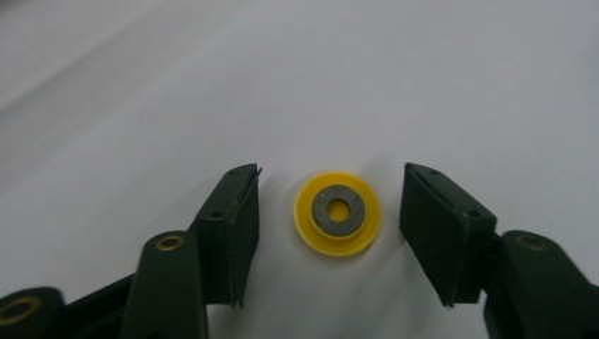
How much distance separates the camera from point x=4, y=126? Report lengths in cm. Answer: 12.1cm.
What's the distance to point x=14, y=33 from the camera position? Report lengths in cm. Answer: 13.9cm.
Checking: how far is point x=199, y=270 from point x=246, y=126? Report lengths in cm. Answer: 7.5cm.
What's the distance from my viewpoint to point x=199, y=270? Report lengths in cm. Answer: 5.6cm.
